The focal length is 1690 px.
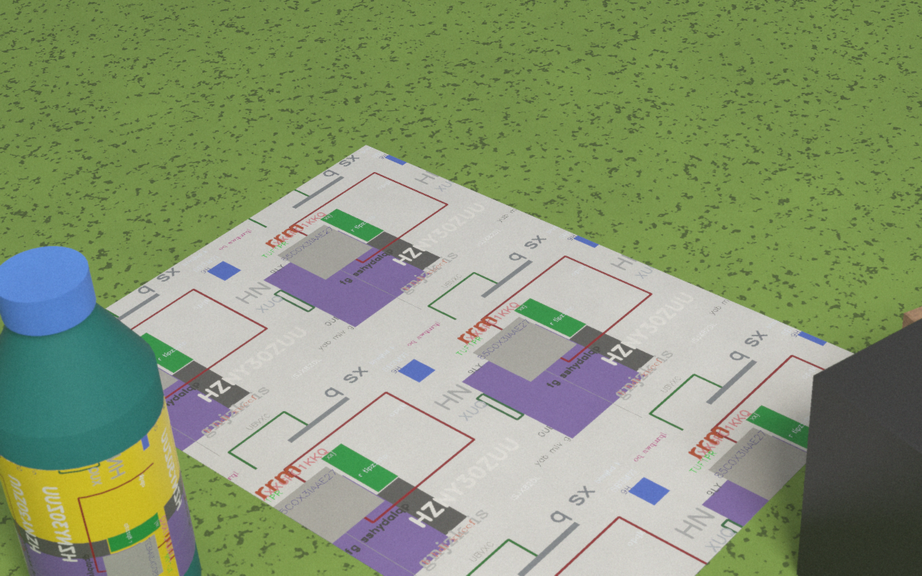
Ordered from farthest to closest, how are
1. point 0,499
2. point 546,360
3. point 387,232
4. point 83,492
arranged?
point 387,232 → point 546,360 → point 0,499 → point 83,492

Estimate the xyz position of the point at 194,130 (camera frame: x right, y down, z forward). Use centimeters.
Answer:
(-13.7, -8.1, 86.8)

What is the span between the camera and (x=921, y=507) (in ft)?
1.703

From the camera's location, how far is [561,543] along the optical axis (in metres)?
0.616

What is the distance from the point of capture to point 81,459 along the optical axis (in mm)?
538

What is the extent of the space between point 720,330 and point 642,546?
0.131 metres

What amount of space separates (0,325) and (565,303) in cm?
24.9

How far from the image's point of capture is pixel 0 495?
65.5 centimetres

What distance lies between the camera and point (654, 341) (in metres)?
0.706

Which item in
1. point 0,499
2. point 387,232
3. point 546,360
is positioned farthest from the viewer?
point 387,232

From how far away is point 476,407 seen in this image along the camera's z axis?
0.679 metres

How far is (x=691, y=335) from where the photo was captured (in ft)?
2.323

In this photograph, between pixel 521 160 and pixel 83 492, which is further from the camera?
pixel 521 160

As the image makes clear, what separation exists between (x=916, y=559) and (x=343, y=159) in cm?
39.5

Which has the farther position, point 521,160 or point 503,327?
point 521,160

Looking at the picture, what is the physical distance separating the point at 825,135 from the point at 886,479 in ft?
1.085

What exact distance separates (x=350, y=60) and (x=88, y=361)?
41.6 centimetres

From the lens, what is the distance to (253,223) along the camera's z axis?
0.795 metres

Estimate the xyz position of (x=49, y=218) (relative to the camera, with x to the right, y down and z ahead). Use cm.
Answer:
(-19.8, -3.3, 81.0)

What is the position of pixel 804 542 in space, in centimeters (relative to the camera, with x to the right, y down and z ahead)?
(11.9, 8.8, 58.4)

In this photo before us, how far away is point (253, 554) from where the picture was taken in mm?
621

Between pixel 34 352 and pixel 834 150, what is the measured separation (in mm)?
435

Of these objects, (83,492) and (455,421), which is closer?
(83,492)
